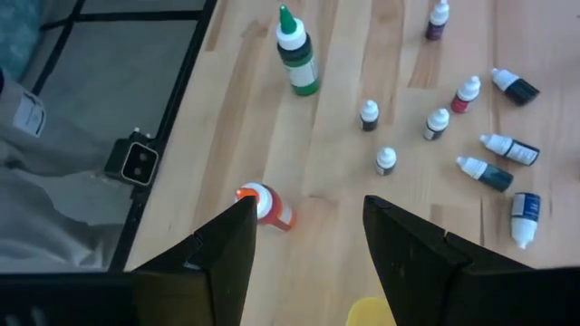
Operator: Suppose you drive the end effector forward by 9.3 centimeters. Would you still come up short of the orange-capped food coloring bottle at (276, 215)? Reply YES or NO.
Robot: YES
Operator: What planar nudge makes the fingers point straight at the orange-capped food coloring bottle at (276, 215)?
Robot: Left: 2 centimeters, down: 8 centimeters
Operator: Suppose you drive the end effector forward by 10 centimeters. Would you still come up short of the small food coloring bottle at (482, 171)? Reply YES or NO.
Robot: YES
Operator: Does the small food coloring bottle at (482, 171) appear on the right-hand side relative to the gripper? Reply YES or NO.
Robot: YES
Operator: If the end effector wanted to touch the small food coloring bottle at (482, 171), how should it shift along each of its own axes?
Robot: Right: 17 centimeters, down: 5 centimeters, forward: 16 centimeters
